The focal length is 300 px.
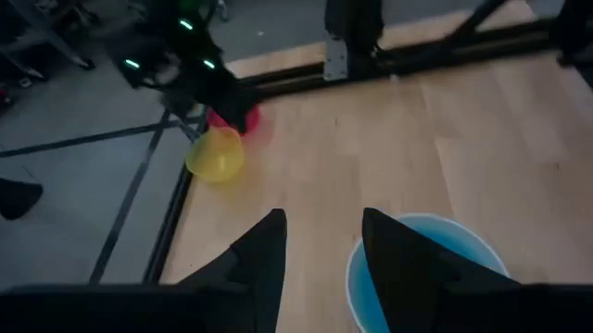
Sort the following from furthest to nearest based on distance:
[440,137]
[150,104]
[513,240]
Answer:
[150,104] → [440,137] → [513,240]

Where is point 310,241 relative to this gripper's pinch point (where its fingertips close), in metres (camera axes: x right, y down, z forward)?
(0.009, 0.095, 0.362)

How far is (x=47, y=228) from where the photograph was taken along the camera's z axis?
1.765 meters

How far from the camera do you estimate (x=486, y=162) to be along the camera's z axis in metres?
0.467

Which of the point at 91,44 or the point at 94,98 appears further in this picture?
the point at 91,44

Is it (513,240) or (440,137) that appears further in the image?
(440,137)

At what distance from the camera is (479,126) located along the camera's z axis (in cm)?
50.9

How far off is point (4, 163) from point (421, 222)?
3148mm

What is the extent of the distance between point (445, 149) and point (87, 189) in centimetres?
210.8

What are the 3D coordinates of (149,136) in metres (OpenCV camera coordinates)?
(-1.012, -0.223, 2.027)

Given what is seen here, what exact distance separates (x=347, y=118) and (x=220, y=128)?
28.0 centimetres

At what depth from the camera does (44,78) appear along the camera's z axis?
118.99 inches

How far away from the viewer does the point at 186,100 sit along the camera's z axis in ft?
1.394

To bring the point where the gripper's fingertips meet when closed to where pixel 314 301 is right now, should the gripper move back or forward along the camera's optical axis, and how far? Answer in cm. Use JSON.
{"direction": "forward", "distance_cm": 30.9}

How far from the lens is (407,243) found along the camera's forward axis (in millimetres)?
76

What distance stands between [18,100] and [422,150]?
12.793 ft

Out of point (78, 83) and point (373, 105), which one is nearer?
point (373, 105)

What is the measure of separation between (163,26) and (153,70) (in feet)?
0.186

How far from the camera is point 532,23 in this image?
0.590m

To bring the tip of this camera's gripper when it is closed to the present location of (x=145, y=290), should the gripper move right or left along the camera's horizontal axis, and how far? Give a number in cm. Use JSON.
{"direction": "left", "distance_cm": 2.8}

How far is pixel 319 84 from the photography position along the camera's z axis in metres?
0.671

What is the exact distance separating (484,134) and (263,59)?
21.88 inches

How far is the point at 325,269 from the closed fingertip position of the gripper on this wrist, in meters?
0.356

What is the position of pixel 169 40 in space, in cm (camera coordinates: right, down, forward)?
(-16.7, -16.6, 38.3)

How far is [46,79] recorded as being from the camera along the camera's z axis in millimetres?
3052

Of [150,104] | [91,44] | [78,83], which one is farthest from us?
[91,44]

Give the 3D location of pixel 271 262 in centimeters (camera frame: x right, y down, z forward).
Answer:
(-0.7, 2.2, 7.2)
